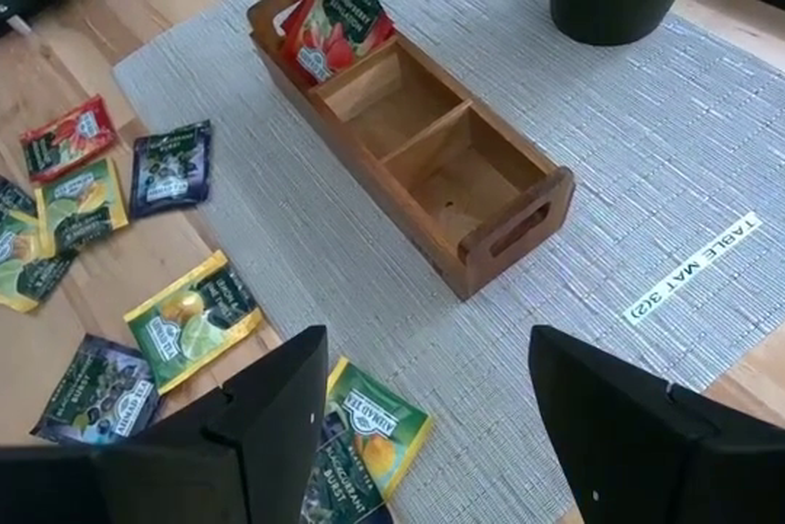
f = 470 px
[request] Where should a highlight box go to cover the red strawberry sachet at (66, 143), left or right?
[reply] left
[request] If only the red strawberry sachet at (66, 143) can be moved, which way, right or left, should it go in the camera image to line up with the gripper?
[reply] right
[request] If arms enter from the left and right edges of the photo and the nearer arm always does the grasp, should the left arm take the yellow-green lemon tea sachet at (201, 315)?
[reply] yes
